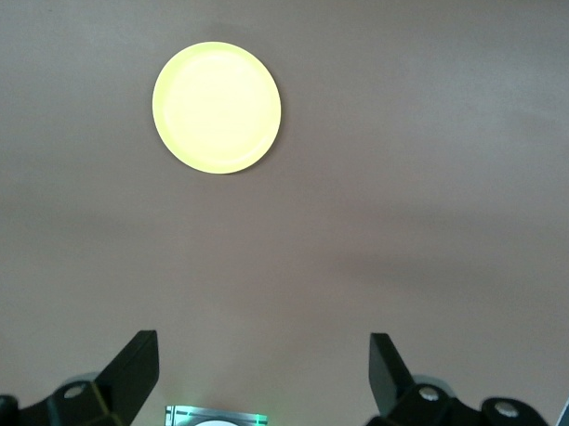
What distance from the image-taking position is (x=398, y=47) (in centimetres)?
51.5

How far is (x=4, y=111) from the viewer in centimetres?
54.0

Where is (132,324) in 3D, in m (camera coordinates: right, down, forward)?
(-0.268, 0.197, 0.638)

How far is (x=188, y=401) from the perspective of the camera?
683 mm

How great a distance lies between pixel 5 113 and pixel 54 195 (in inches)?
5.34

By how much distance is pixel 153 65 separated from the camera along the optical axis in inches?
20.56

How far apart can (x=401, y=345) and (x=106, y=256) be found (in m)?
0.539

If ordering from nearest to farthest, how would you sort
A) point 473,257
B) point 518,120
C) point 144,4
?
point 144,4, point 518,120, point 473,257

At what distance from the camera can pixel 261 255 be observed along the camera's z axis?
602mm

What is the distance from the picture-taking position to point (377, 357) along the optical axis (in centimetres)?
13.2

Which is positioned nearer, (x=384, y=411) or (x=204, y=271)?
(x=384, y=411)

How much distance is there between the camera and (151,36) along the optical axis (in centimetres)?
51.2

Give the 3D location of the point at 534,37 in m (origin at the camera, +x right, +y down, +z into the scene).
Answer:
(0.363, -0.256, 0.510)

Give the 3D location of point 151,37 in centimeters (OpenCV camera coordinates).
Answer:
(-19.0, -25.1, 51.2)

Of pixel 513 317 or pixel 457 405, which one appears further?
pixel 513 317

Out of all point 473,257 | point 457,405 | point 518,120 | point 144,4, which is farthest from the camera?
point 473,257

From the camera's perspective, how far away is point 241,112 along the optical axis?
0.538m

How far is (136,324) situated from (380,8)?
25.31 inches

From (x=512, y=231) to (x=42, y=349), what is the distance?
2.782 ft

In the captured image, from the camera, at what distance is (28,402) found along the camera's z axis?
68.2 centimetres

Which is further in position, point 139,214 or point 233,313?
point 233,313

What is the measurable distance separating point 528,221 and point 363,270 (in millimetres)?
285

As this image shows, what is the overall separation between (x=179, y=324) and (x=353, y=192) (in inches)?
14.94
